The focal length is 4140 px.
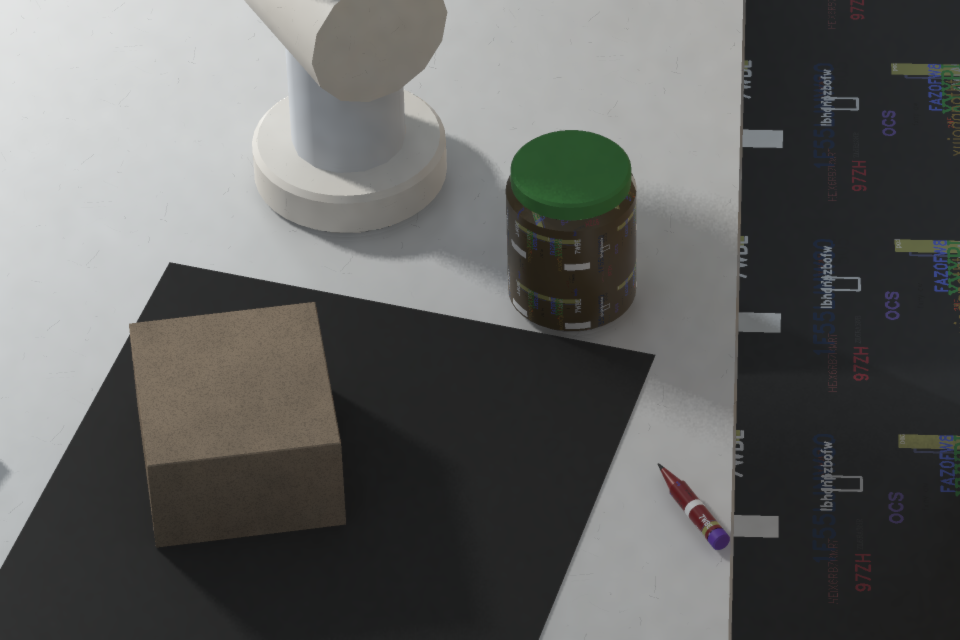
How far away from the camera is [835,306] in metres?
3.961

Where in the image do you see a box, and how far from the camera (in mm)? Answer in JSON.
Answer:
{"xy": [237, 424], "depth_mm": 2704}

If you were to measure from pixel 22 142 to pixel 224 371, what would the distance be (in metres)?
0.384

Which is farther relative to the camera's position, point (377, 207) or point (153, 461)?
point (377, 207)

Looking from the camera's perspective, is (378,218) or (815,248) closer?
(378,218)

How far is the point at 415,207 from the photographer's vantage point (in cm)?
296.5

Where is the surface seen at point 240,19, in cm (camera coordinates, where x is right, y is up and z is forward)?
(-18.2, 22.9, 315.0)

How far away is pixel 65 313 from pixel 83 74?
0.269 metres

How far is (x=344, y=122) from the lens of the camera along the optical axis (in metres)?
2.926

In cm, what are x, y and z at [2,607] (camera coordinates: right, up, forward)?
(-31.0, -18.7, 269.0)

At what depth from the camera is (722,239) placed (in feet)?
9.667

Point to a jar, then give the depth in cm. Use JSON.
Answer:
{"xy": [571, 231], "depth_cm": 280.8}

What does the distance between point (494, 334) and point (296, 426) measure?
0.739 ft

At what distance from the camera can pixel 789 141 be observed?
4147 mm

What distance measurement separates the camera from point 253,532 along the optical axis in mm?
2730

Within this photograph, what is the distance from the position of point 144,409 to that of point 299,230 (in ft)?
0.956

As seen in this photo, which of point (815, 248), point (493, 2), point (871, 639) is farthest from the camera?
point (815, 248)

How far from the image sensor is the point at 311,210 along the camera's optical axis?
294.8cm

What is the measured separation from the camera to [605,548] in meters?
2.719
